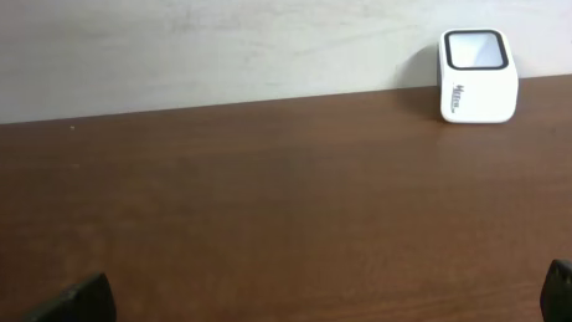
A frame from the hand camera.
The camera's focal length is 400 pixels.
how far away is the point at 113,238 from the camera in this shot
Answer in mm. Approximately 390mm
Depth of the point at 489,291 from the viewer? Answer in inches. Approximately 11.2in
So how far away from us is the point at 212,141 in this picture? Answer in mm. Approximately 537mm
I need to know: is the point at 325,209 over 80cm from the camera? No
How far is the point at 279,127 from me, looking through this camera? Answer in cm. Approximately 54.8cm
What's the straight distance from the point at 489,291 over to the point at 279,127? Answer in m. Approximately 0.337m
